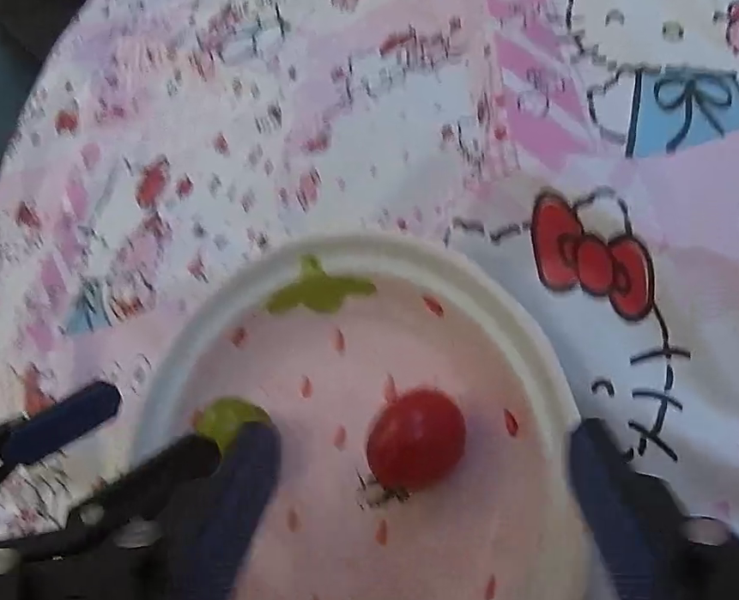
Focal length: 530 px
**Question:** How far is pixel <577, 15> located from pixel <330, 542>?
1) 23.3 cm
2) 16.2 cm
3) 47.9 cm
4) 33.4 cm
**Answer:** 1

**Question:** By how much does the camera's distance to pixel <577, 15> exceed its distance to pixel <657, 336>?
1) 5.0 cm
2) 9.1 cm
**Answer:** 1

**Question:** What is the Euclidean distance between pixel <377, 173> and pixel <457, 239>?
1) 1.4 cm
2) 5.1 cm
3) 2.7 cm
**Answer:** 2

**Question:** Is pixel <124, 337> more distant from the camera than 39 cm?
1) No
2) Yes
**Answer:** 1

